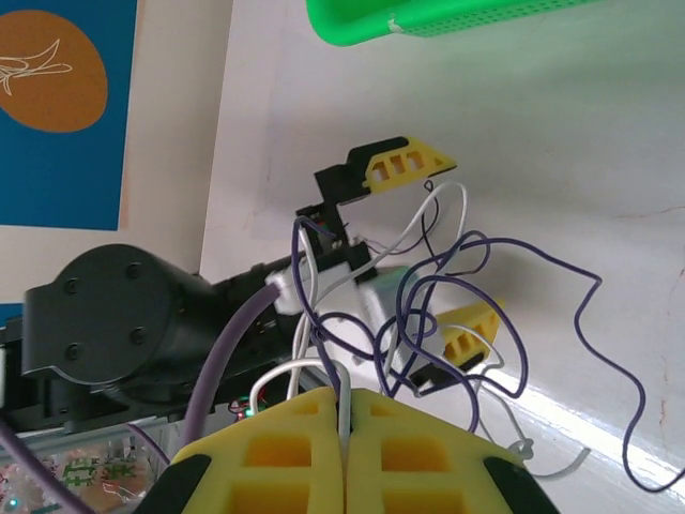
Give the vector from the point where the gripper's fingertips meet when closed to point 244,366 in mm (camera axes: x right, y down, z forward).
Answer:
(-55, 28, 142)

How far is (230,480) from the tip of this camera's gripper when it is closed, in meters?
0.04

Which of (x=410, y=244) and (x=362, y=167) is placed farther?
(x=410, y=244)

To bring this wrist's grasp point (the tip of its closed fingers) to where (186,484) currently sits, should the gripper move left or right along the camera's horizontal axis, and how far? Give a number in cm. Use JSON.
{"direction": "left", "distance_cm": 2.2}

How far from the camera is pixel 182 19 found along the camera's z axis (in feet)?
2.23

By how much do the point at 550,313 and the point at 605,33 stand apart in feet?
0.57

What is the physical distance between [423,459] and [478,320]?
188 millimetres

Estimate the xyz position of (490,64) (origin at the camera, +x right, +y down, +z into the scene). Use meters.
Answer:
(0.112, -0.144, 0.312)

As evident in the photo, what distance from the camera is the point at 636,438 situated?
23.6cm

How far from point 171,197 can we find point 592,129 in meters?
0.67

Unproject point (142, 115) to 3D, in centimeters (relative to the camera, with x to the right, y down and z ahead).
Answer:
(-32.1, -23.1, 67.9)

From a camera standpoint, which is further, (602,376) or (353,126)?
(353,126)

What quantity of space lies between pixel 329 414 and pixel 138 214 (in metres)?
0.73

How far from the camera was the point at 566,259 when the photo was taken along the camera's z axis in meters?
0.27

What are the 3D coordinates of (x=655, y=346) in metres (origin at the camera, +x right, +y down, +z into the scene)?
(0.174, 0.049, 0.230)

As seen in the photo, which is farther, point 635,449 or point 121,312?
point 635,449

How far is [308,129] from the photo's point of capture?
0.49 m

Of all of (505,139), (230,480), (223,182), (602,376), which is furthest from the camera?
(223,182)

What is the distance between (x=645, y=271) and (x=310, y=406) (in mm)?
235

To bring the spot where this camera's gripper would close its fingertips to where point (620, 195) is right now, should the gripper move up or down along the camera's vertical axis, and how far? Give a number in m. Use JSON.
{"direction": "up", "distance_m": 0.070}

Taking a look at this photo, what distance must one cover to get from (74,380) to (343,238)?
0.441 feet

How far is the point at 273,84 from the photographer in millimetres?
562

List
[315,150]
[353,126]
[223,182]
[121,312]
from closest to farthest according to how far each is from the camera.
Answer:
[121,312], [353,126], [315,150], [223,182]

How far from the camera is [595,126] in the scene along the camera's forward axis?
255 mm

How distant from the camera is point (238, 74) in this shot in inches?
25.39

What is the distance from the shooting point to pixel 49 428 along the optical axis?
0.741 ft

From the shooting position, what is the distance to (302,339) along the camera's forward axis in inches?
8.89
